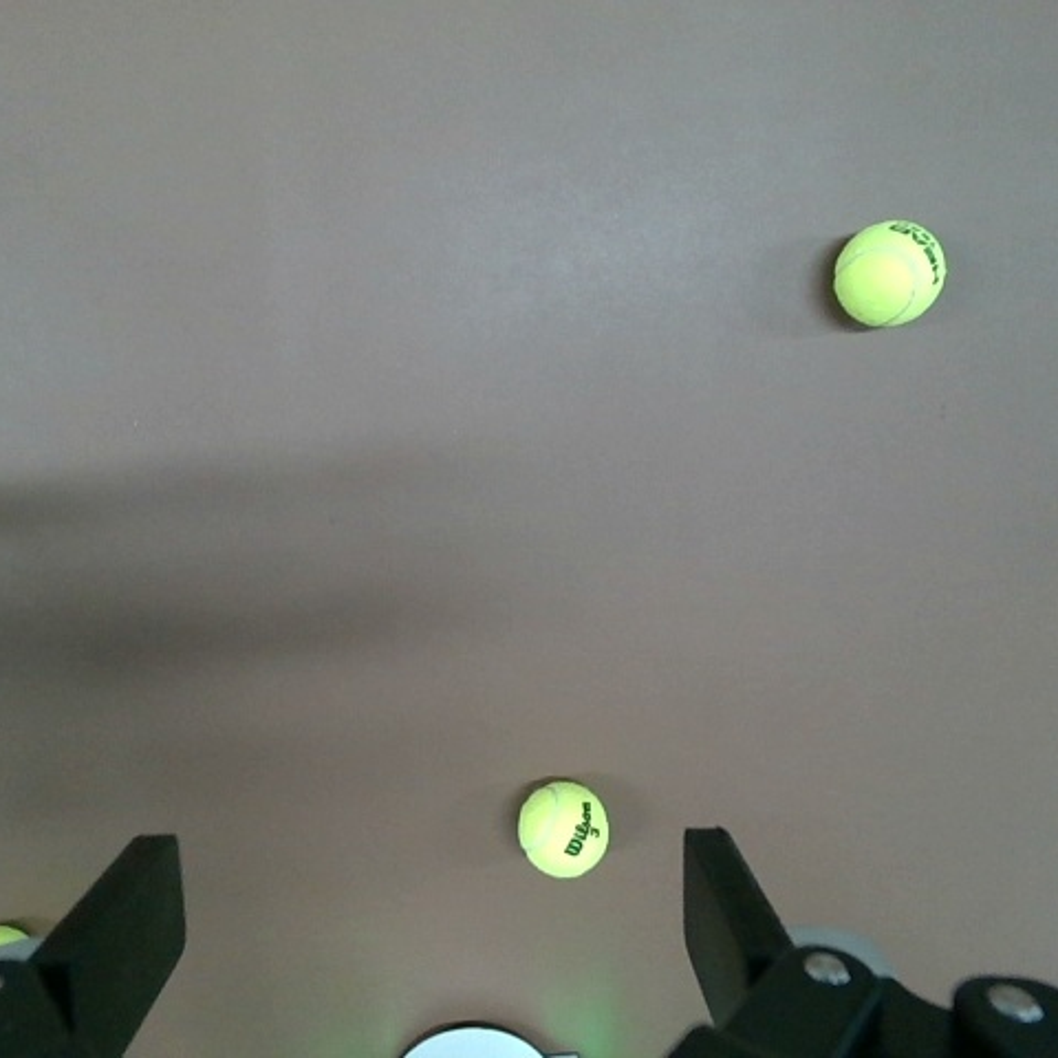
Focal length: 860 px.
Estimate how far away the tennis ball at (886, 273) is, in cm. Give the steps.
True size ≈ 6.4 cm
Opposite edges: (836, 273), (944, 273)
Size in pixels = 944 − 836 = 108 px
Distance from the camera = focal length × true size ÷ size in pixels = 860 × 6.4 ÷ 108 = 51.0 cm
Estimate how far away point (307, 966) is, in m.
0.697
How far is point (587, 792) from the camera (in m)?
0.638
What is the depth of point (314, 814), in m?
0.665
